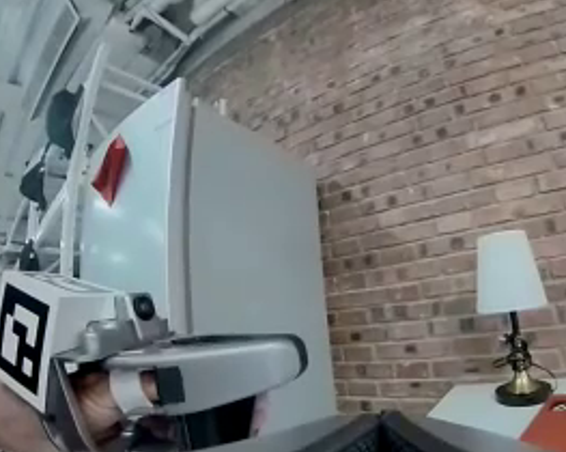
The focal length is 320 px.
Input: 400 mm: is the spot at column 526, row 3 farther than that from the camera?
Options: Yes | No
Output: Yes
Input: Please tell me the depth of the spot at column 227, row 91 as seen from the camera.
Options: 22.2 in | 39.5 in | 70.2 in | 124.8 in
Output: 70.2 in
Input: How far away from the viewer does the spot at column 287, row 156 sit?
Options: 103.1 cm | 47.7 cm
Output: 103.1 cm
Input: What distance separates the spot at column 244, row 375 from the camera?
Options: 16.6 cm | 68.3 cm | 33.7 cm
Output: 16.6 cm
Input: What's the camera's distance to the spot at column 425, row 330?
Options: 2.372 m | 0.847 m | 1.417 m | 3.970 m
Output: 0.847 m
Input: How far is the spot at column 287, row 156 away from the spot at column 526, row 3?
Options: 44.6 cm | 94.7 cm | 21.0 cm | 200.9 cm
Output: 94.7 cm
